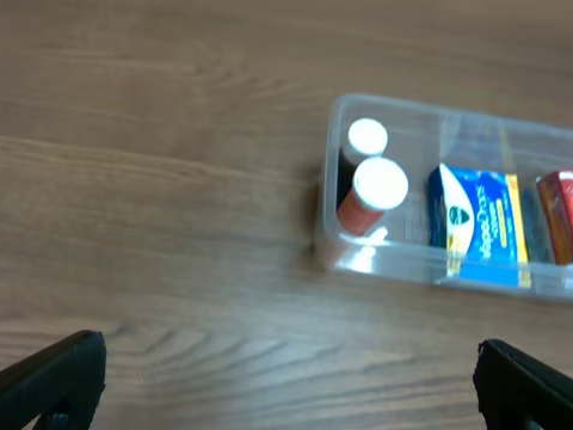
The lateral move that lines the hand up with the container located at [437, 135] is five inches right.
